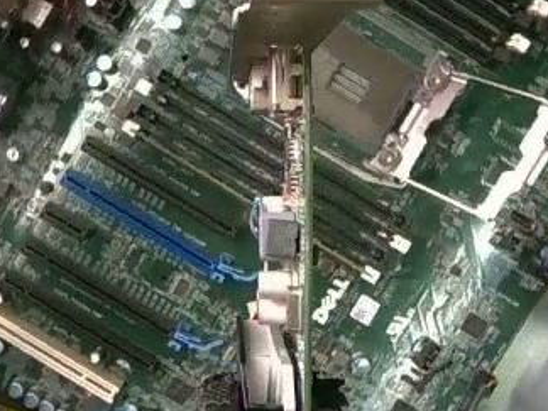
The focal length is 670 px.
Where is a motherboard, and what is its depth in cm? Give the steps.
Pixel: (88, 281)
Endpoints: (22, 45), (512, 336)
Apparent span = sqrt((512 - 22)**2 + (336 - 45)**2) = 570 px
Actual span ~ 29.5 cm
Distance from the camera = focal length * actual span / apparent span = 670 * 29.5 / 570 = 34.7 cm
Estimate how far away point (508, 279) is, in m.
0.345
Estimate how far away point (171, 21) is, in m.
0.335
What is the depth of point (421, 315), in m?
0.346
